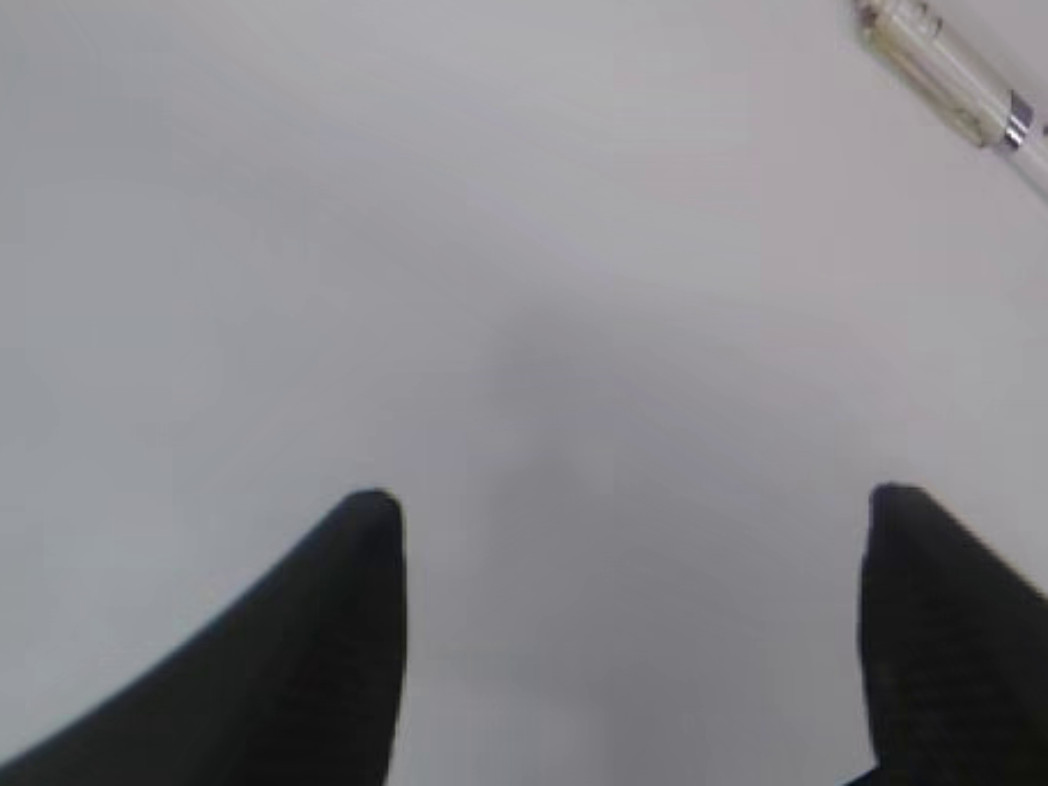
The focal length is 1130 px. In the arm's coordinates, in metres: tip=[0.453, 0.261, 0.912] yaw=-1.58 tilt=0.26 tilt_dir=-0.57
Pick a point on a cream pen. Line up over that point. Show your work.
Cream pen: at (1039, 150)
Going straight down, the gripper lands at: (537, 310)
Error right in the picture ~ 0.120 m
Error up in the picture ~ 0.039 m
Picture right, in the arm's axes = (cos(yaw), sin(yaw)) = (cos(-1.58), sin(-1.58)) = (-0.009, -1.000)
Picture up, in the arm's axes = (-sin(yaw), cos(yaw)) = (1.000, -0.009)
Move = error right * picture right + error up * picture up = 0.120 * (-0.009, -1.000) + 0.039 * (1.000, -0.009) = (0.038, -0.120) m
Target = tip + move = (0.453, 0.261) + (0.038, -0.120) = (0.491, 0.141) m
Distance to move = sqrt(0.038**2 + (-0.120)**2) = 0.126 m
Lined up before moving (within 0.02 m)? 0.126 >= 0.02, so no
